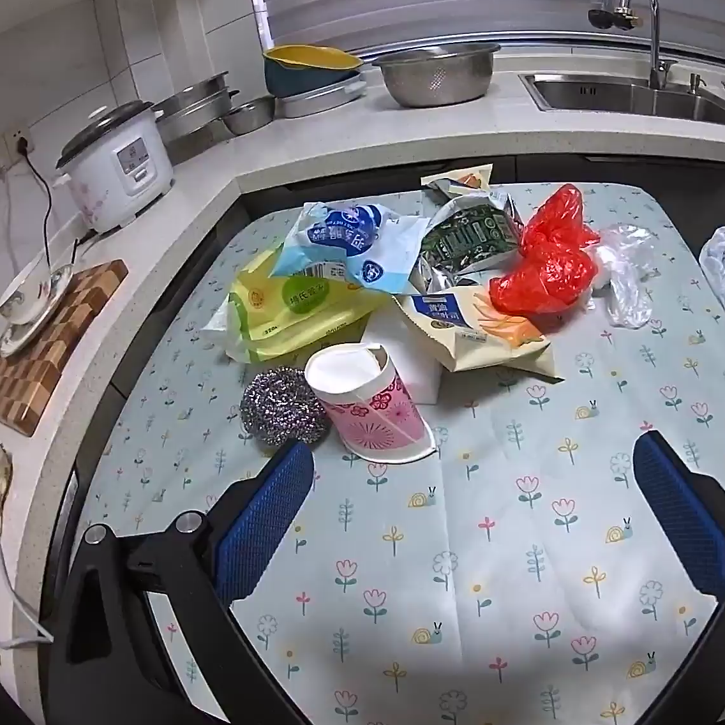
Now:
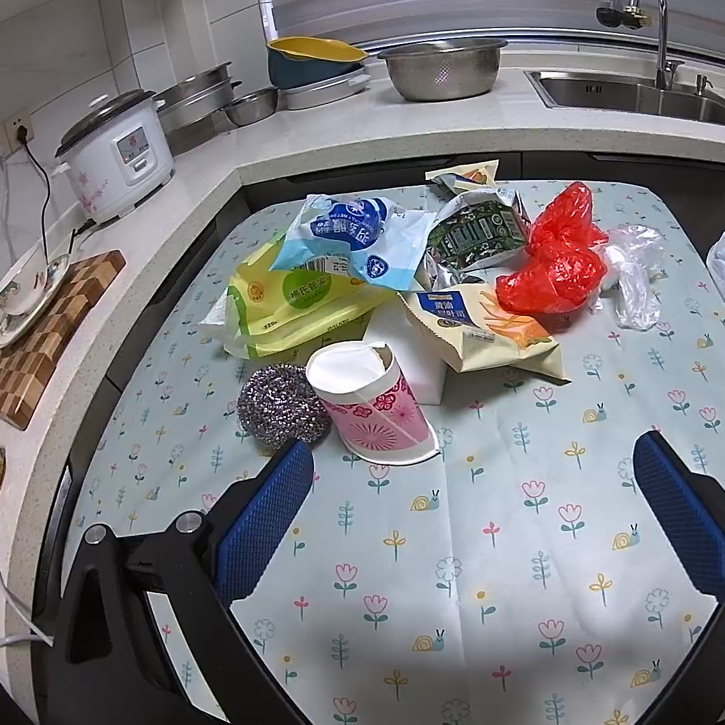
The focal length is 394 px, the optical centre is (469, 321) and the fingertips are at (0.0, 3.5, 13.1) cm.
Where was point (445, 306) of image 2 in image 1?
[439, 308]
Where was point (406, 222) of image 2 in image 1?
[400, 227]
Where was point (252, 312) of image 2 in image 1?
[253, 318]
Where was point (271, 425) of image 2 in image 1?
[273, 426]
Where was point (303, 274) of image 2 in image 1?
[302, 280]
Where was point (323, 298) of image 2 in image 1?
[321, 303]
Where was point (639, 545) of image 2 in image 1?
[631, 538]
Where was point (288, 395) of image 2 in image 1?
[289, 397]
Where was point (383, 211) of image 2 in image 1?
[378, 217]
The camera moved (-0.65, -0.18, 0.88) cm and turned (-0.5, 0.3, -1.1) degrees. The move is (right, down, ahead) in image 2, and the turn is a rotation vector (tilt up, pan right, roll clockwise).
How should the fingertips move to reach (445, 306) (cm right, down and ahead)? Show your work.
Same point in image 1: (439, 308)
Lens distortion: small
Without the rotation = (439, 308) rotated by (0.5, -0.3, 1.1) degrees = (437, 304)
Shift in x = 437 - 445 = -8 px, too small to triangulate
Estimated depth ≈ 29.8 cm
Right of the camera = (x - centre x) · depth / focal length = (445 - 469) · 29.8 / 394 = -1.8 cm
Down from the camera = (y - centre y) · depth / focal length = (306 - 321) · 29.8 / 394 = -1.1 cm
Offset = (right, down, depth) - fingertips = (-1.8, -1.1, 29.8) - (0.0, 3.5, 13.1) = (-1.8, -4.6, 16.7) cm
Between the fingers? no
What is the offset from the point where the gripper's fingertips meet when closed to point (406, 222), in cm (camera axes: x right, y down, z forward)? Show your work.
Same point in image 1: (400, 227)
Lens distortion: small
Without the rotation = (400, 227) rotated by (0.5, -0.3, 1.1) degrees = (400, 222)
Shift in x = 400 - 406 = -6 px, too small to triangulate
Estimated depth ≈ 30.2 cm
Right of the camera ≈ -5.0 cm
Down from the camera ≈ -7.9 cm
Offset = (right, down, depth) - fingertips = (-5.0, -7.9, 30.2) - (0.0, 3.5, 13.1) = (-5.0, -11.4, 17.1) cm
Between the fingers? no
